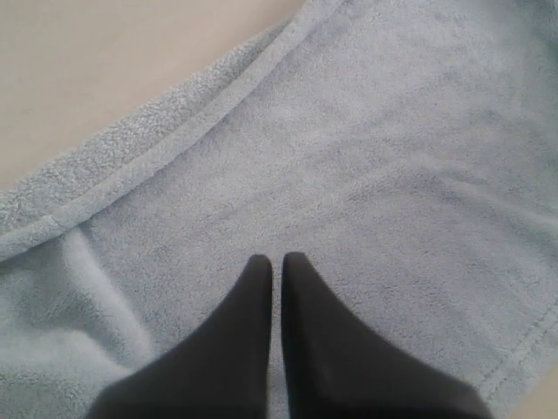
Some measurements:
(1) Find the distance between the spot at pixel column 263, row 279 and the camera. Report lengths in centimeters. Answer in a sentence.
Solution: The depth of the spot at pixel column 263, row 279 is 10.0cm.
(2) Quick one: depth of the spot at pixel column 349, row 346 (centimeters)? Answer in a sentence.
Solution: The spot at pixel column 349, row 346 sits 7.0cm from the camera.
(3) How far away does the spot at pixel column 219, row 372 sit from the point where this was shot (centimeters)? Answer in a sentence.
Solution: The z-distance from the camera to the spot at pixel column 219, row 372 is 6.1cm.
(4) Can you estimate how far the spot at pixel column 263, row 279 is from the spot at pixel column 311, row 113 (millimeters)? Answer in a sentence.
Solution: The spot at pixel column 311, row 113 and the spot at pixel column 263, row 279 are 222mm apart.
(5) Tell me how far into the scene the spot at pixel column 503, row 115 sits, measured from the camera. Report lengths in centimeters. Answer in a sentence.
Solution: The spot at pixel column 503, row 115 lies at roughly 32.9cm from the camera.
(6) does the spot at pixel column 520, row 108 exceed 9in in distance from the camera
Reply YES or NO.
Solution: YES.
